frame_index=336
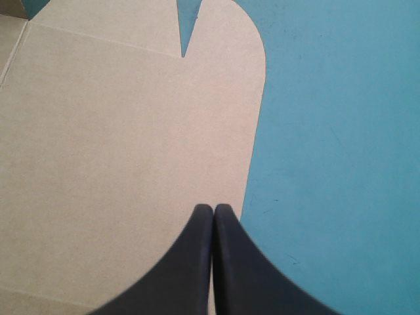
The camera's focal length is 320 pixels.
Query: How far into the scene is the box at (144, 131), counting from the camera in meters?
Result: 0.352 meters.
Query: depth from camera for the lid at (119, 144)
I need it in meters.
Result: 0.345 meters.
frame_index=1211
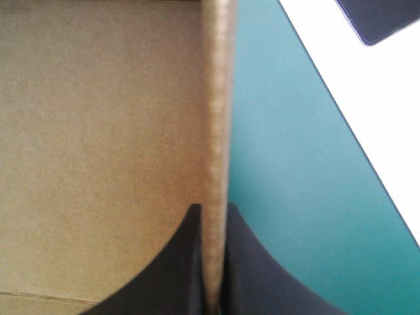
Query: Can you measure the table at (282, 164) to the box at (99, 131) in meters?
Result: 0.156 meters.
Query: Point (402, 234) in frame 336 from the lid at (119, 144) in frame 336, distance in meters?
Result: 0.317 meters.
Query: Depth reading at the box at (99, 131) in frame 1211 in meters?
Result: 0.179 meters.
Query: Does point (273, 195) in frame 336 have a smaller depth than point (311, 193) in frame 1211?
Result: No.
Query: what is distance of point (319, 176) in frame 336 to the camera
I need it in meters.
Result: 0.359 meters.
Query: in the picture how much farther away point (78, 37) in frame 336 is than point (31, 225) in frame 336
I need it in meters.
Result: 0.062 meters.
